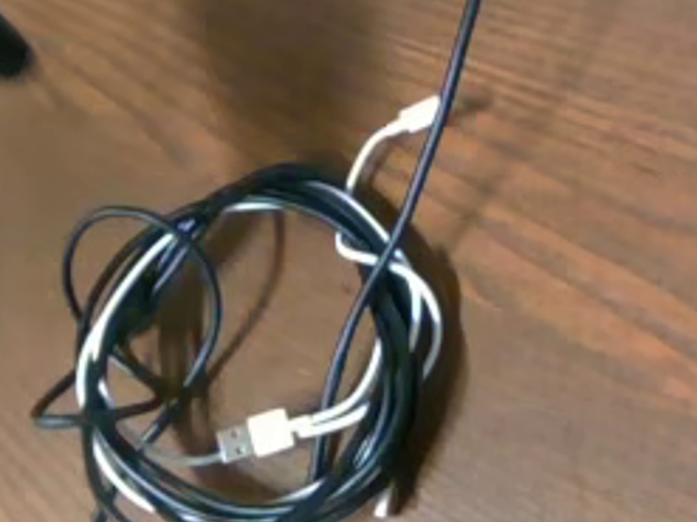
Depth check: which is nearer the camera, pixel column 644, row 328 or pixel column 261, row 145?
pixel column 644, row 328
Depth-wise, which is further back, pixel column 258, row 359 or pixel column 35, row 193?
pixel column 35, row 193
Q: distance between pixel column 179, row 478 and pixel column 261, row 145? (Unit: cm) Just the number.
15.0
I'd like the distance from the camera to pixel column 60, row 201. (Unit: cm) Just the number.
45.2
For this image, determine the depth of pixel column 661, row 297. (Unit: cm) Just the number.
31.6
